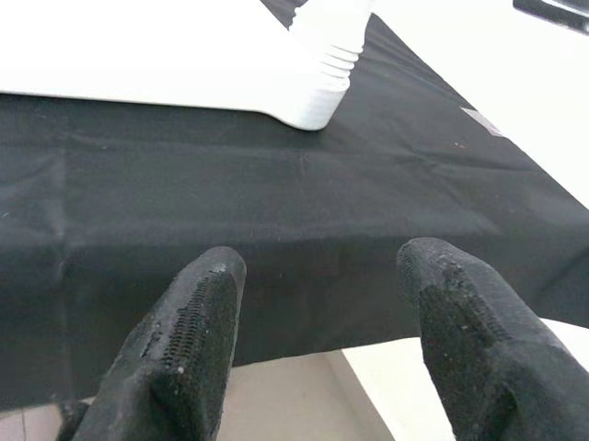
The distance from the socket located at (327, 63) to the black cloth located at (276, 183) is 9.4cm.
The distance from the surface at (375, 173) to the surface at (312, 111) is 6.9cm.
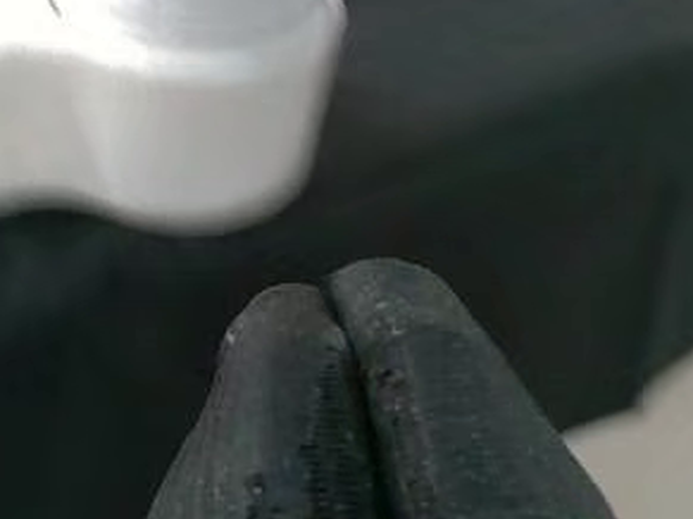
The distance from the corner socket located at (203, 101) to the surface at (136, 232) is 3.2cm.
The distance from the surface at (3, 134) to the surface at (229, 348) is 11.1cm.
